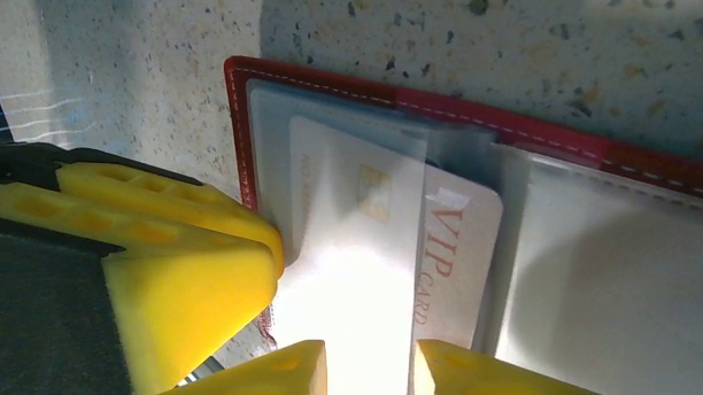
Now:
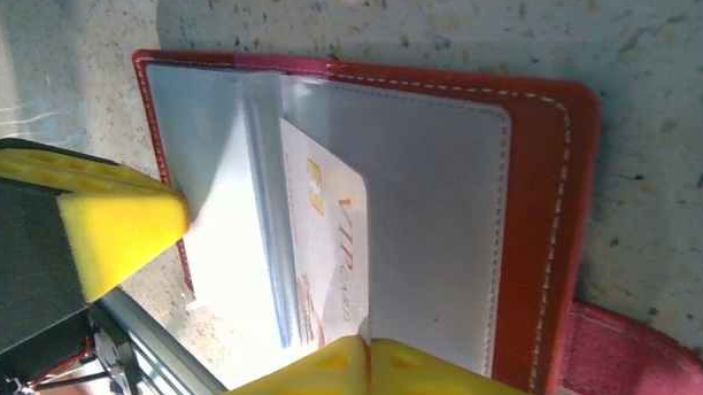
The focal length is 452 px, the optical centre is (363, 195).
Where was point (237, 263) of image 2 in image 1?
[356, 341]
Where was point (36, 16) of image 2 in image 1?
[82, 5]
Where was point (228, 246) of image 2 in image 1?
[345, 319]
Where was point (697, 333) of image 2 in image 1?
out of view
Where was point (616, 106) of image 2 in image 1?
out of view
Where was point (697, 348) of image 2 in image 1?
out of view
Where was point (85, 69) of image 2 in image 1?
[142, 71]
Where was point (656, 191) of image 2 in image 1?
out of view
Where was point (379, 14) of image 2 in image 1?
out of view
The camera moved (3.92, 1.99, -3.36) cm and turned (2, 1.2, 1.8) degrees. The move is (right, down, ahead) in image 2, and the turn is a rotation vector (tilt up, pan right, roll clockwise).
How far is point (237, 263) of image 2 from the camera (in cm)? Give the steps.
Same point in image 1: (356, 341)
Lens distortion: small
With the camera's turn undone = (356, 341) rotated by (-2, -1.2, -1.8) degrees = (351, 359)
Parallax in x = 351 - 237 = 114 px
Pixels from centre = 351 - 363 = -12 px
Depth = (focal length * move right - pixels from centre * move ahead) / parallax = (452 * 3.92 - (-12) * (-3.36)) / 114 = (1771.84 - 40.32) / 114 = 1731.52 / 114 = 15.2 cm
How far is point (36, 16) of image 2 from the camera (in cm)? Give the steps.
Same point in image 1: (82, 5)
Lens distortion: small
With the camera's turn undone = (82, 5) rotated by (-2, -1.2, -1.8) degrees = (67, 30)
Parallax in x = 67 - 36 = 31 px
Pixels from centre = 67 - 363 = -296 px
Depth = (focal length * move right - pixels from centre * move ahead) / parallax = (452 * 3.92 - (-296) * (-3.36)) / 31 = (1771.84 - 994.56) / 31 = 777.28 / 31 = 25.1 cm
